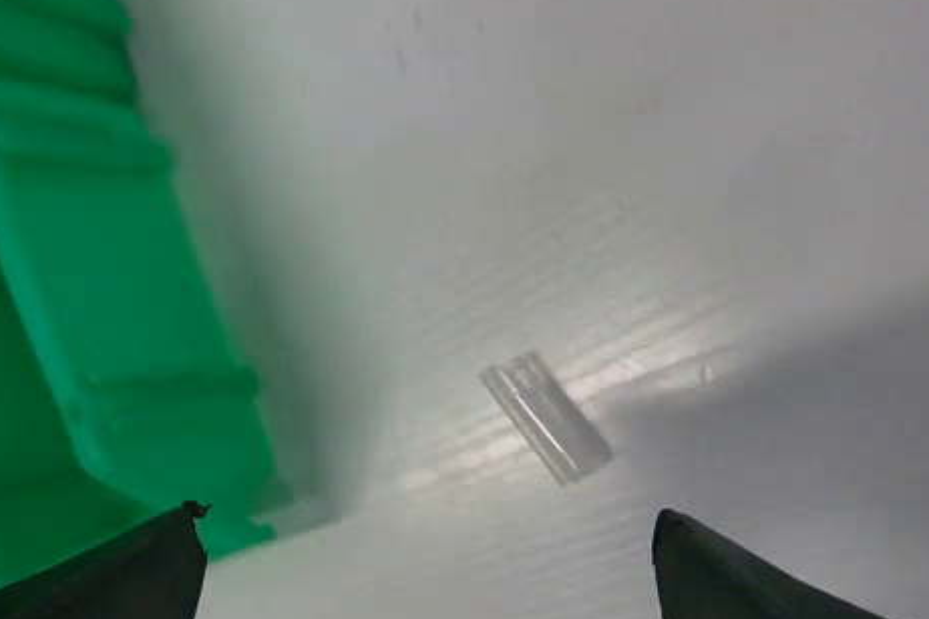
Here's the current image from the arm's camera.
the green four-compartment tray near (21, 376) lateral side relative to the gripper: Left
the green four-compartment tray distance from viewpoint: 32.6 cm
